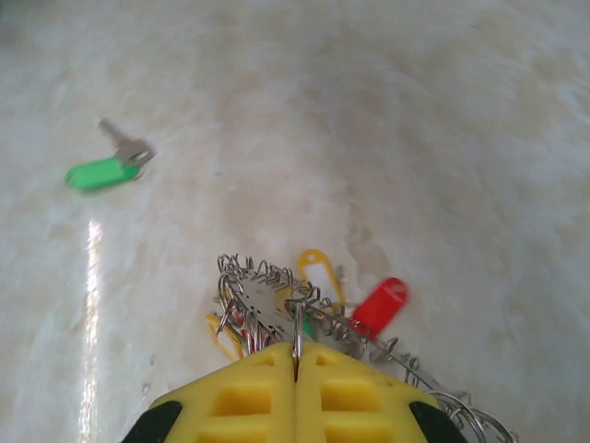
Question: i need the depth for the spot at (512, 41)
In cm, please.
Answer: 36.4 cm

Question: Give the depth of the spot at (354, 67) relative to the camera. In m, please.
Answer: 0.329 m

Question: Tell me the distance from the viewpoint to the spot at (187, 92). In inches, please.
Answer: 11.9 in

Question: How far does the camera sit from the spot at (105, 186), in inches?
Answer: 10.3 in

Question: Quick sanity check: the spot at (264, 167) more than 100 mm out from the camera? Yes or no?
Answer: yes

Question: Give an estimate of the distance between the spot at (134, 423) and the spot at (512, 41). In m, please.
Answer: 0.462 m

